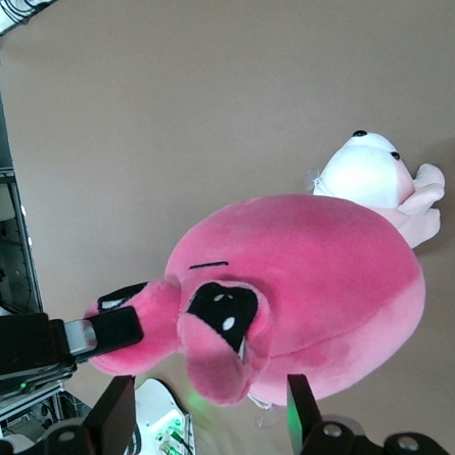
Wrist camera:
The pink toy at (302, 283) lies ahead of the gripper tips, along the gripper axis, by 6 centimeters.
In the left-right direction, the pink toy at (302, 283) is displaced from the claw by 5 centimeters right.
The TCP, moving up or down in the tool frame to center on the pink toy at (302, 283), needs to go 3 centimeters up.
